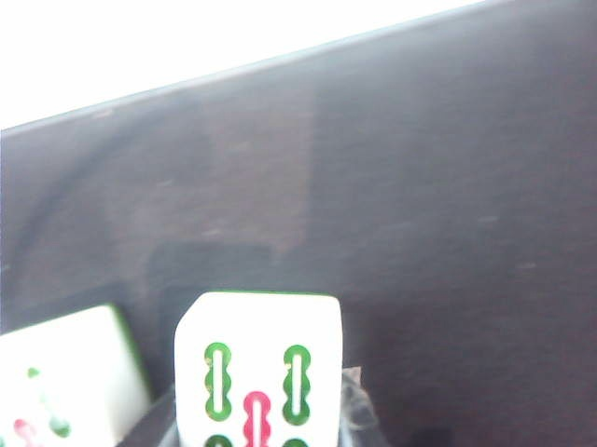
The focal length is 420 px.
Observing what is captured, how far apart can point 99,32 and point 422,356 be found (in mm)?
106

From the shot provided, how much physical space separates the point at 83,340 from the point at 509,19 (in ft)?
0.364

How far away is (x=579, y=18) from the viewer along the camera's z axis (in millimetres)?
87

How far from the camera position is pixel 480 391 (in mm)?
102

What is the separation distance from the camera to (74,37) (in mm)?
97

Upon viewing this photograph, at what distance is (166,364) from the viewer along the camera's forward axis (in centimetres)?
10.6

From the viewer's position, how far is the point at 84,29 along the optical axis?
9.7 cm

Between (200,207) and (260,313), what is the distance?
0.032 metres

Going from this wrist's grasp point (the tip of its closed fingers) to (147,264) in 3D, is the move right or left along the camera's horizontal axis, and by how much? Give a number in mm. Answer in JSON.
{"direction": "left", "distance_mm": 29}

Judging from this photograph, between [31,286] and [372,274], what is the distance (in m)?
0.084

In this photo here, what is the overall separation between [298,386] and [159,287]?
0.143 feet

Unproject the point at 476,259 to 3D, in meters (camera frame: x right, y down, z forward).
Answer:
(0.039, 0.008, 0.097)

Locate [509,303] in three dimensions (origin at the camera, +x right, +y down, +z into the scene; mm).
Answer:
(47, 18, 98)

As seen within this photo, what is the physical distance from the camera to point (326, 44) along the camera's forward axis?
0.092 m

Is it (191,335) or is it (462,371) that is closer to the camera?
(191,335)

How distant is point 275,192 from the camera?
97 millimetres

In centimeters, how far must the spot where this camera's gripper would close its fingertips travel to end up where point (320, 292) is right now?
2.6

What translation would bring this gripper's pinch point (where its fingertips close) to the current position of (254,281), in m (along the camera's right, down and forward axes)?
(-0.003, -0.024, 0.006)

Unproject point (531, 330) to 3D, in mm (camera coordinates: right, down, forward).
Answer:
(52, 25, 99)

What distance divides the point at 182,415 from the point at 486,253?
0.239 feet

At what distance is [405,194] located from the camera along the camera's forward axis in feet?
0.313

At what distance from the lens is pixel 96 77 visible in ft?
0.320
